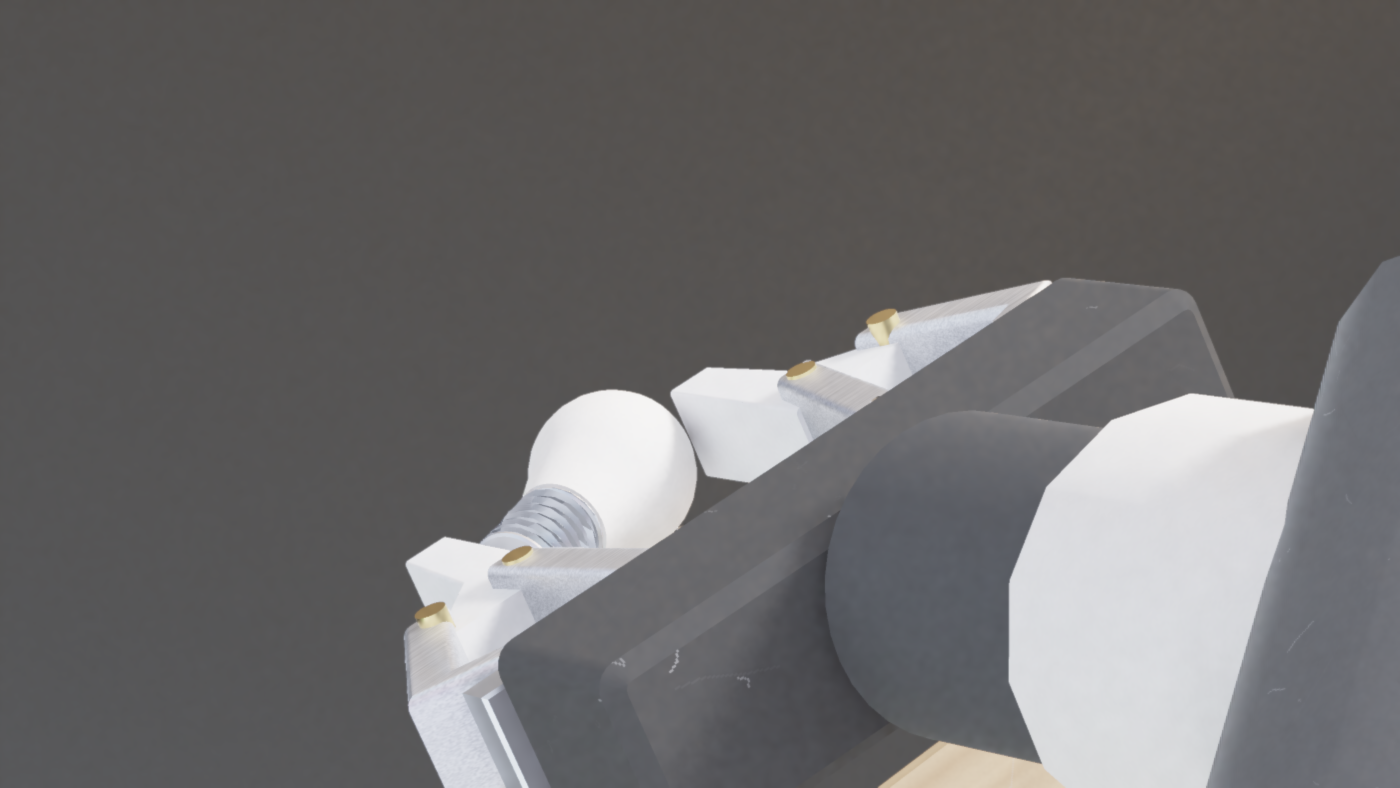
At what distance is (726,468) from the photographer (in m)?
0.833

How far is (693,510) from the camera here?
188.3 centimetres

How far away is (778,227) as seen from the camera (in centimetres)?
193.6

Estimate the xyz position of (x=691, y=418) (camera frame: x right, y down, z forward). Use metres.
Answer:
(-0.001, 0.004, 0.834)

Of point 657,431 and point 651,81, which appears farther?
point 651,81

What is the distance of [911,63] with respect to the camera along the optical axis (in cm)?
196.8

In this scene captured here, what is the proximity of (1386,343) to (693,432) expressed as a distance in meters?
0.205

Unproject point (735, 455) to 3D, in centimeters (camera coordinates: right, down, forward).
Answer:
(0.5, 0.9, 82.9)

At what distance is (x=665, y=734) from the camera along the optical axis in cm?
72.8

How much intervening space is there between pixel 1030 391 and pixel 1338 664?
0.141 metres

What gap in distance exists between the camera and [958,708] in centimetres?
71.9

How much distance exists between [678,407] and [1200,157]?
1129mm

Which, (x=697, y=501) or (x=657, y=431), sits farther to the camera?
(x=697, y=501)

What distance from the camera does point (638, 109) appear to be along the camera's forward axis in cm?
195.9

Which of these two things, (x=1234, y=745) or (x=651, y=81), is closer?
(x=1234, y=745)

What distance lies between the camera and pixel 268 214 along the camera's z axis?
1.939 metres

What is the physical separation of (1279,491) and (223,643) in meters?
1.220
